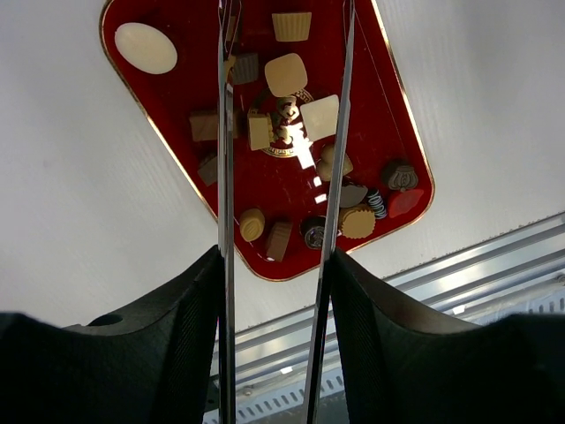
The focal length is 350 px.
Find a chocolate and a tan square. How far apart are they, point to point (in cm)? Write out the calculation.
Chocolate: pixel (312, 225), depth ≈ 28.9 cm
Tan square: pixel (285, 71), depth ≈ 23.6 cm
Gap in the image plane ≈ 11.0 cm
Depth gap = 28.9 − 23.6 = 5.3 cm
Distance = √(gap in the image plane² + depth gap²) = √(11.0² + 5.3²) = 12.2 cm
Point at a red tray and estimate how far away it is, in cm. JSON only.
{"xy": [271, 183], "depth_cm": 28.3}
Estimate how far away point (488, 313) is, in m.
0.363
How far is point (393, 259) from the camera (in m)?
0.327
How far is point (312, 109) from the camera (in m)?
0.243
